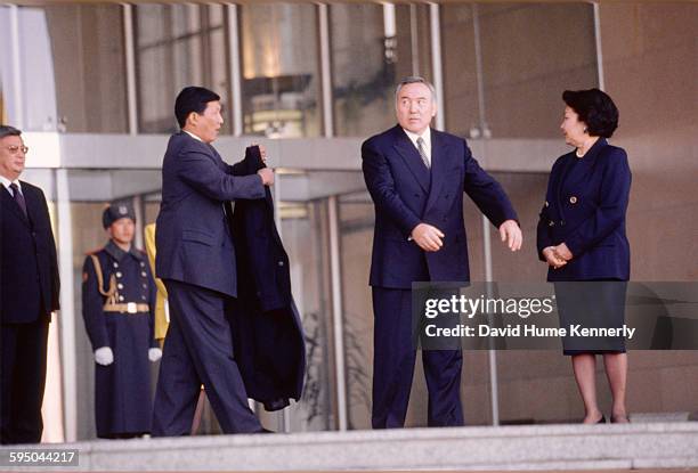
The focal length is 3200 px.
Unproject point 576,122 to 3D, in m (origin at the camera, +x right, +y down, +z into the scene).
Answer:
(1.02, -0.51, 14.40)

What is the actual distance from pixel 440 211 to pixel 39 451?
8.02 feet

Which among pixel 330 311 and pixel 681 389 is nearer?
pixel 681 389

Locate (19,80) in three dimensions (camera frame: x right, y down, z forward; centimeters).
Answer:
(-213, -101, 2067)

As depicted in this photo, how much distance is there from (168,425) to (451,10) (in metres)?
9.03

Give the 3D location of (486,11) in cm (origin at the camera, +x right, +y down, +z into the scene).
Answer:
(95, -156, 2217)

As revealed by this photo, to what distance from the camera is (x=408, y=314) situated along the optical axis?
14.1 m

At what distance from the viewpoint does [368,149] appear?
14306mm

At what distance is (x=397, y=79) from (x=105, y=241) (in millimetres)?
2696

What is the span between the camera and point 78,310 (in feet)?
67.6

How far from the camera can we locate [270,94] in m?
21.8

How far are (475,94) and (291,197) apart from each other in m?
1.56

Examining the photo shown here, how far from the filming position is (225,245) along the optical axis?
45.8ft

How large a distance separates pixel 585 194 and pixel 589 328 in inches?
23.9

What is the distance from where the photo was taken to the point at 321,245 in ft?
71.7

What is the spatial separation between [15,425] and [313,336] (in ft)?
24.8

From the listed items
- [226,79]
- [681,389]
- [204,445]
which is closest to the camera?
[204,445]

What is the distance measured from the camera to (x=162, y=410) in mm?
13835

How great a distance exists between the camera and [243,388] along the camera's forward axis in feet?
45.3

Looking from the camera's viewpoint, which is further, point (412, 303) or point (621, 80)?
point (621, 80)

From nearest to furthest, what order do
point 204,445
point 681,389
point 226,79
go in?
1. point 204,445
2. point 681,389
3. point 226,79

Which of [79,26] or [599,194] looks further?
[79,26]

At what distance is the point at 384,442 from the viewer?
40.5 ft
